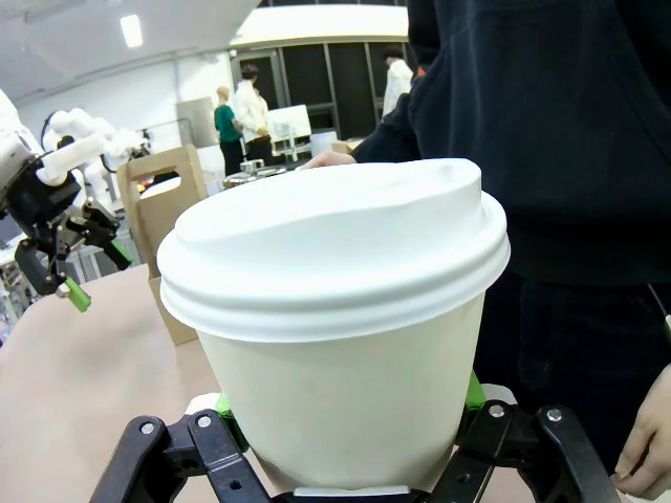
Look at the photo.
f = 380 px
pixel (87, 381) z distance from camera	38 centimetres.
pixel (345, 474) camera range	9 centimetres.
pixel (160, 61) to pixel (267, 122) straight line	266 centimetres.
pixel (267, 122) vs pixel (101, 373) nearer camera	Pixel (101, 373).
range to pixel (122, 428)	30 centimetres.
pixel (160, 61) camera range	507 centimetres.
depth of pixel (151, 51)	459 centimetres.
